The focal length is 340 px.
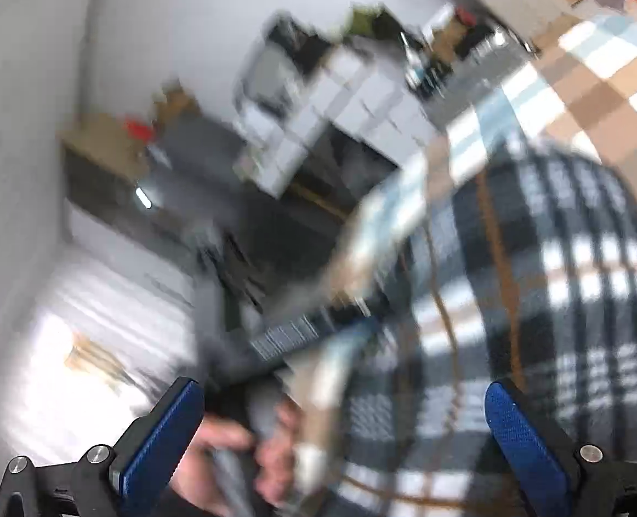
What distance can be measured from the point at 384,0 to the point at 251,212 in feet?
4.21

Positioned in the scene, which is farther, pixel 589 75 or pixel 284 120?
pixel 284 120

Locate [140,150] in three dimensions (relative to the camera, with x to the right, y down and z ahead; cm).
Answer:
(-116.0, -70.8, 190.0)

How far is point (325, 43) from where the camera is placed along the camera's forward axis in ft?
3.83

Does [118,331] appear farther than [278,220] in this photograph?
Yes

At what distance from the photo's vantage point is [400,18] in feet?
4.00

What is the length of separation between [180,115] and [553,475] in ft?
6.87

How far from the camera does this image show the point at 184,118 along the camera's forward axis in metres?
1.74

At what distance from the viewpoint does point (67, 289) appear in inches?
90.38

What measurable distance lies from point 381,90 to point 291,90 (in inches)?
15.75

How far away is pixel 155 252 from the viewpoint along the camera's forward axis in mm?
2376

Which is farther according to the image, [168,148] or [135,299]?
[135,299]

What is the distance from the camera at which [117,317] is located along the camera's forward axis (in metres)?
2.47

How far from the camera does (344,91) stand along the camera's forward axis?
124.9 cm

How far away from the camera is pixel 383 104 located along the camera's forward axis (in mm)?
1241

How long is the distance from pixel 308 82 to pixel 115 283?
2290mm

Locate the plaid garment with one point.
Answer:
[555, 259]

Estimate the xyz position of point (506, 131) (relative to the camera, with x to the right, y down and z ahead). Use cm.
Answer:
(25.3, -18.0, 38.9)
